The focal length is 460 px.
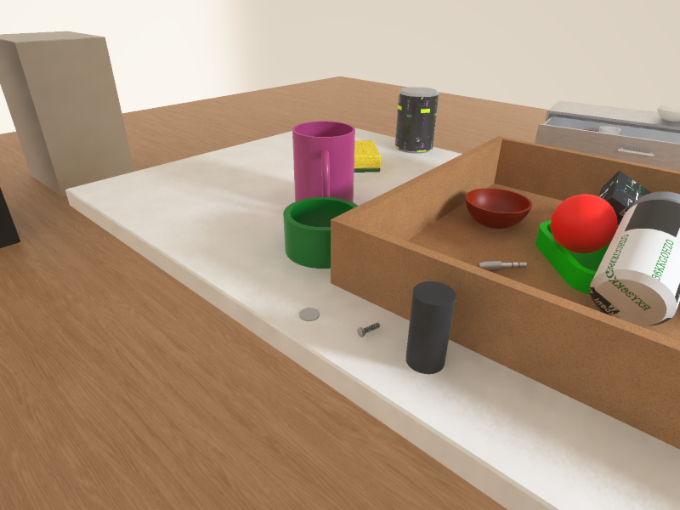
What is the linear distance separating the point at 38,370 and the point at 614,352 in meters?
1.654

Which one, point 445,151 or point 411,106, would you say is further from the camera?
point 445,151

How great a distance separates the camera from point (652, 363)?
309mm

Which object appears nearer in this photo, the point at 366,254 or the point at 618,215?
the point at 366,254

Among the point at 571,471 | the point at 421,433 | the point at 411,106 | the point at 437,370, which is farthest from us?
the point at 411,106

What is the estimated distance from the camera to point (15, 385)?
4.648ft

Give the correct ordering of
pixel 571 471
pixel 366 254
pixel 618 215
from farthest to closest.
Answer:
pixel 618 215 → pixel 366 254 → pixel 571 471

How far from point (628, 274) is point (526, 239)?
190 millimetres

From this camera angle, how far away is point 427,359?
1.217 feet

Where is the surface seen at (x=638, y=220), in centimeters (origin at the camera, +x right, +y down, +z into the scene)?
(28.2, -3.3, 43.8)

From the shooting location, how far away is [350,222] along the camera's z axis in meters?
0.452

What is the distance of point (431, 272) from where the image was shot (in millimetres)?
401

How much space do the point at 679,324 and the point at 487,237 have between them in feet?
0.713

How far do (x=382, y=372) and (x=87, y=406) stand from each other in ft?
4.214

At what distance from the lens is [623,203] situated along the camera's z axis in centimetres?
50.6

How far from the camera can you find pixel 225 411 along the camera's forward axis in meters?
1.337

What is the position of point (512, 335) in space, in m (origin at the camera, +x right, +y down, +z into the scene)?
(0.138, 0.064, 0.372)

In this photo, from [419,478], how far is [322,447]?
26.1 cm

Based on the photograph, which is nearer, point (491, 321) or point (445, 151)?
point (491, 321)

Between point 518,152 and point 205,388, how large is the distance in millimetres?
1133

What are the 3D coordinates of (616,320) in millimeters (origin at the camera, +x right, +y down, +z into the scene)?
(192, 45, 322)

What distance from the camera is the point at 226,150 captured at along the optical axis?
0.890 metres

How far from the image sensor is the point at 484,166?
692 millimetres
